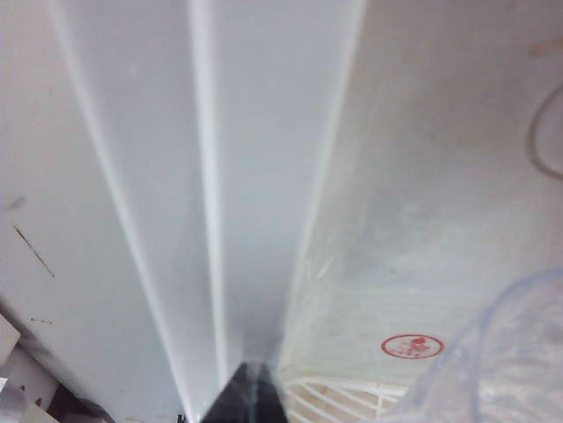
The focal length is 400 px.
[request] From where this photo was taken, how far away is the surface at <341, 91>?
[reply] 0.084 m
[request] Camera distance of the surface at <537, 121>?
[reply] 0.083 m
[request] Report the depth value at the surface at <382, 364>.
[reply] 0.189 m
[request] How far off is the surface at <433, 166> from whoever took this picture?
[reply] 0.093 m
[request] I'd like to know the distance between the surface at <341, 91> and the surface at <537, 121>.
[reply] 0.041 m
